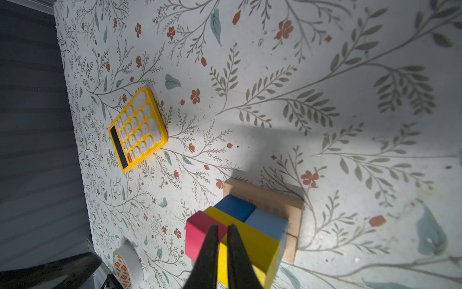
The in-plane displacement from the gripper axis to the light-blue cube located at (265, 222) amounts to 1.4 inches to the right and 1.1 inches down.
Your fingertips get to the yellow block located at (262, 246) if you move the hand 1.1 inches to the right, 0.7 inches down and 0.1 inches forward.
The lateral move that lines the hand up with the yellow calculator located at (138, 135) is 5.0 inches to the left.
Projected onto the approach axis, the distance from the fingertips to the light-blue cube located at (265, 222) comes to 1.1 inches.
